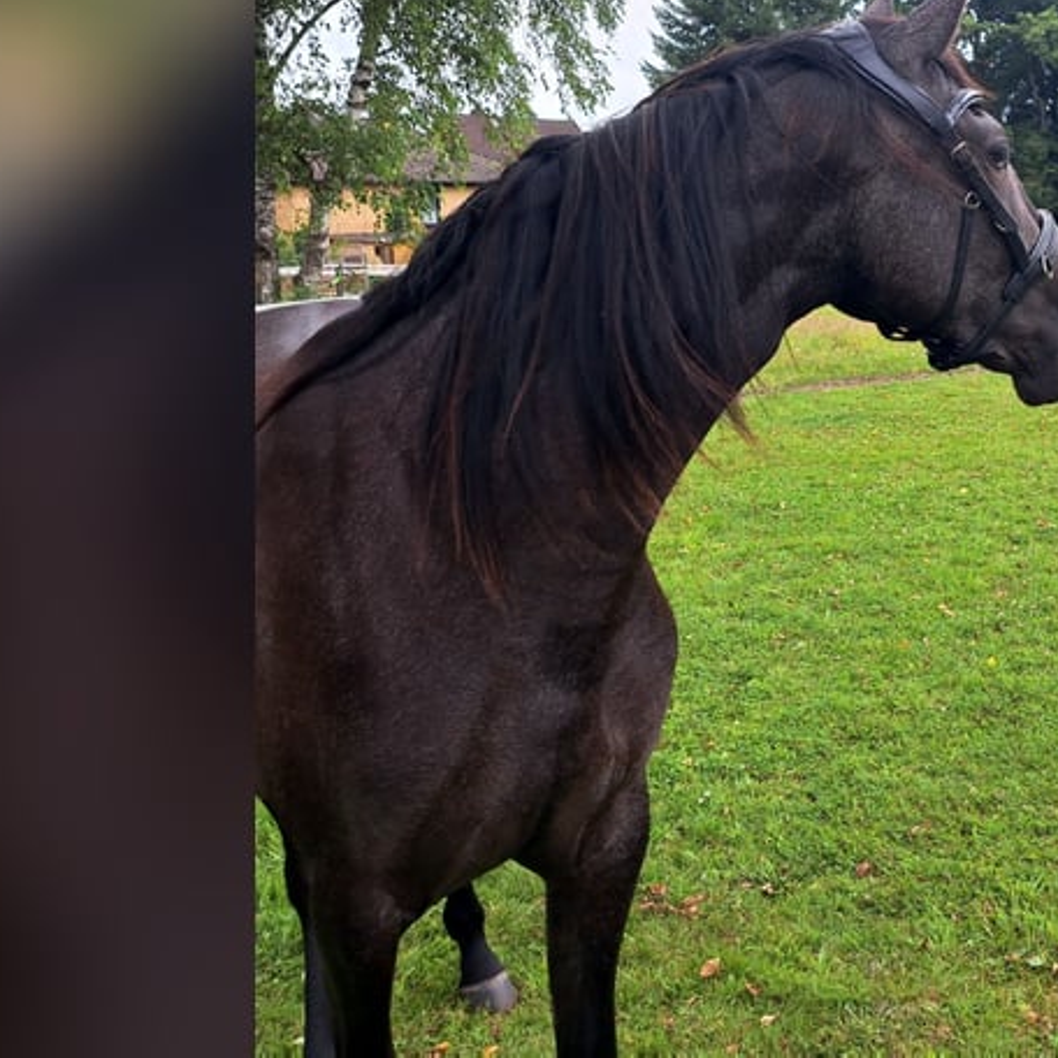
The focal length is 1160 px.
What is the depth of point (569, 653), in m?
1.446
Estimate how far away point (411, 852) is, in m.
1.456
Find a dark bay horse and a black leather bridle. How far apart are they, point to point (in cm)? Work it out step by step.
Dark bay horse: pixel (458, 903), depth ≈ 234.2 cm
Black leather bridle: pixel (975, 198), depth ≈ 139.8 cm
Difference in the image plane ≈ 150.5 cm
Depth difference = 234.2 - 139.8 = 94.4 cm
Total distance = sqrt(difference in the image plane^2 + depth difference^2) = sqrt(150.5^2 + 94.4^2) = 177.7 cm
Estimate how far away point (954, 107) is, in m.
1.392
